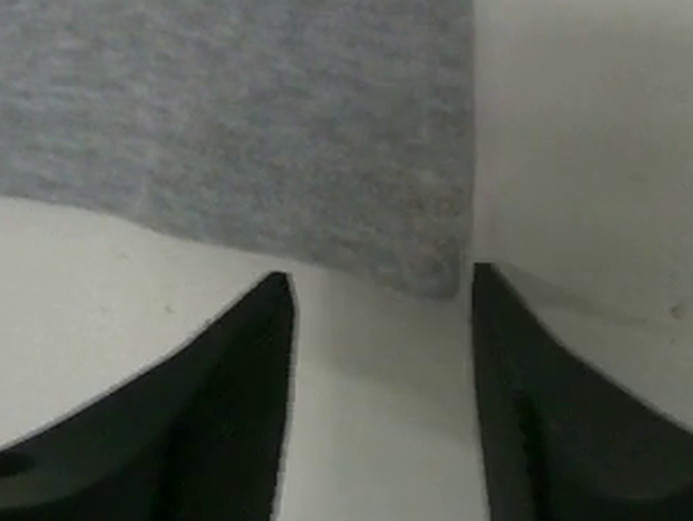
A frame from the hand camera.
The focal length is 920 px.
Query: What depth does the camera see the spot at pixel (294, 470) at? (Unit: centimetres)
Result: Somewhere near 18.6 centimetres.
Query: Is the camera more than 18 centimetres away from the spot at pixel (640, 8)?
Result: no
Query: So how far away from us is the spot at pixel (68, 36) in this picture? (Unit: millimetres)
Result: I'd say 186 millimetres.
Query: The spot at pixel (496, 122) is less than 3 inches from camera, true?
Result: no
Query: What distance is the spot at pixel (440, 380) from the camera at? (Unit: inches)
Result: Close to 6.4 inches.
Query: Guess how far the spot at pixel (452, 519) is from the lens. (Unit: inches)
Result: It's 6.7 inches away.
